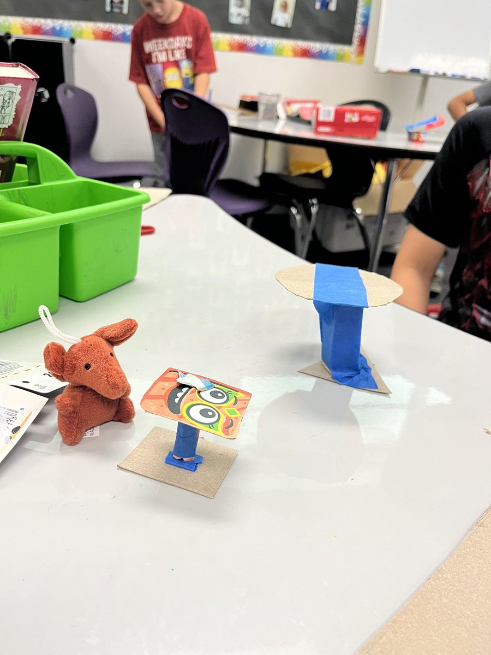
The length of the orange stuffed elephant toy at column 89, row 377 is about 0.098 m.
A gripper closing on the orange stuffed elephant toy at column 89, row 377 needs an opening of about 0.068 m.
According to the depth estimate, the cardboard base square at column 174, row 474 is 0.696 m from the camera.
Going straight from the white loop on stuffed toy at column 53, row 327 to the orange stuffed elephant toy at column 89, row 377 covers 0.068 m.
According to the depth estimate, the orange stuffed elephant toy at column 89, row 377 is 0.719 m from the camera.
